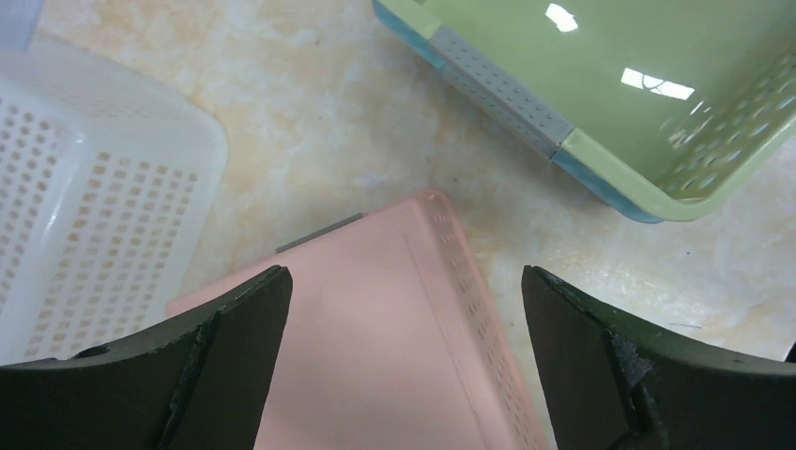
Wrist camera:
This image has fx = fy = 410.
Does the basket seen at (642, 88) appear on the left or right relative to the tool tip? right
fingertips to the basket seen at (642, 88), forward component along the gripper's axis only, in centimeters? 16 cm
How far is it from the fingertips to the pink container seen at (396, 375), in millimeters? 108 mm
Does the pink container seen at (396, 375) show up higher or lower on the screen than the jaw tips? lower
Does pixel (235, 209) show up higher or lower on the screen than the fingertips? higher
